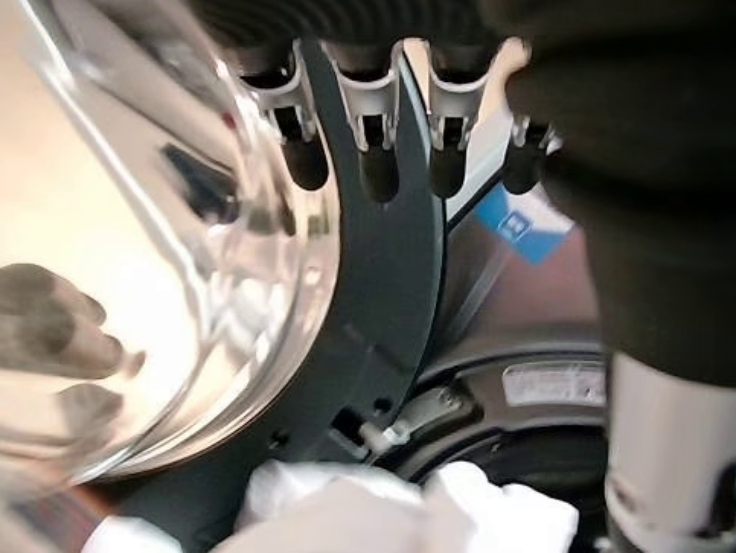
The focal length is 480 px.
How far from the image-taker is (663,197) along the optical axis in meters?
0.06

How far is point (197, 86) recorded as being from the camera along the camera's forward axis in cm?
25.7

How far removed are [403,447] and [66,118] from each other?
273mm

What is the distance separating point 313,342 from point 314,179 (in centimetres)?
14.3

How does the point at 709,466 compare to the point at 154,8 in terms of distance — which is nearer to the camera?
the point at 709,466

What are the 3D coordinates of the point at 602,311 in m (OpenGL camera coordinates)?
(0.036, -0.005, -0.072)

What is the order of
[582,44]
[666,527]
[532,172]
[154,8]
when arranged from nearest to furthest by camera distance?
[582,44], [666,527], [532,172], [154,8]

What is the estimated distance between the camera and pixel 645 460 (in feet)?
0.25

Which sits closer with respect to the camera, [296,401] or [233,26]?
[233,26]

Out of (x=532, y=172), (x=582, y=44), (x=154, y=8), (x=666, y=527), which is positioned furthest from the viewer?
(x=154, y=8)

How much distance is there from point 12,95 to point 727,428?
1.013 feet

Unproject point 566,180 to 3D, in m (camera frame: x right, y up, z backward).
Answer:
(0.026, 0.013, -0.064)

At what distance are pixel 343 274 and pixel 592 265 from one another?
228 mm

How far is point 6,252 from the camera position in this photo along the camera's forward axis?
0.26 metres

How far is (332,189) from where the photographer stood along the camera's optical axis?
0.900 ft

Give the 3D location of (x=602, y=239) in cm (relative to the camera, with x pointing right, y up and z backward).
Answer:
(3.1, 0.5, -6.3)

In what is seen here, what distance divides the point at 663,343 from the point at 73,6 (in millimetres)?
287

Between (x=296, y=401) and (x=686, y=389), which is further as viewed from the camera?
(x=296, y=401)

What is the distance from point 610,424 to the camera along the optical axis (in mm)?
83

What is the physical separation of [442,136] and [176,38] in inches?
6.25

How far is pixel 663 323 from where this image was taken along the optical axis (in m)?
0.06

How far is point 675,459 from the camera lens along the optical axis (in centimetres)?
7.3

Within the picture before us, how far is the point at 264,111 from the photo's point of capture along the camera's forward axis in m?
0.15
